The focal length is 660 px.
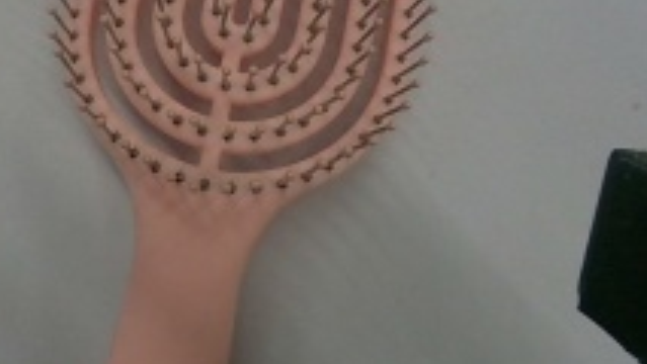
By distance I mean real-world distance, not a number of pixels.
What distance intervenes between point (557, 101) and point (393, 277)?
0.170 ft

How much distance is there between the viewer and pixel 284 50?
13.2 centimetres

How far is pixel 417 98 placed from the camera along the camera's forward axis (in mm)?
147

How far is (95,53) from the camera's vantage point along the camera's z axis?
13.3cm

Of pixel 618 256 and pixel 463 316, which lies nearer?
pixel 618 256

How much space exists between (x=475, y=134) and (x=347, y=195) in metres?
0.03

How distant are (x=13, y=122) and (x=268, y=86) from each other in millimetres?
56

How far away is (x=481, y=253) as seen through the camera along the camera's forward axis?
14.8 centimetres

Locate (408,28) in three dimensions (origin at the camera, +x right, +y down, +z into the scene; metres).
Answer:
(0.017, -0.033, 0.146)

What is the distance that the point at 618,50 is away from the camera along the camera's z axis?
0.15 metres

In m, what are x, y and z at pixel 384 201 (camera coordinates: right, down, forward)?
(0.012, 0.004, 0.145)

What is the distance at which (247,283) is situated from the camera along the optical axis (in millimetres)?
140

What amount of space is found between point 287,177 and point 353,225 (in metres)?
0.03

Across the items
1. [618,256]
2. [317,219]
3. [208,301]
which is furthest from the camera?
[317,219]

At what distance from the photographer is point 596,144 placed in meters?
0.15

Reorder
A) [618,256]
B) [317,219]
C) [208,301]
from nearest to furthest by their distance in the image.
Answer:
[618,256], [208,301], [317,219]

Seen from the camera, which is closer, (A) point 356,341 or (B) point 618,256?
(B) point 618,256

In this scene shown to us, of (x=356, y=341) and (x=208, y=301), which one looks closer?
(x=208, y=301)

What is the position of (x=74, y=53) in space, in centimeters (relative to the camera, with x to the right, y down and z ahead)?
(-5.2, -2.7, 13.2)

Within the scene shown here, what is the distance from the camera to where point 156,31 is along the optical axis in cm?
12.9

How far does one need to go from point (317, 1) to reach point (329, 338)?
0.230 feet

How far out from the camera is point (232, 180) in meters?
0.12
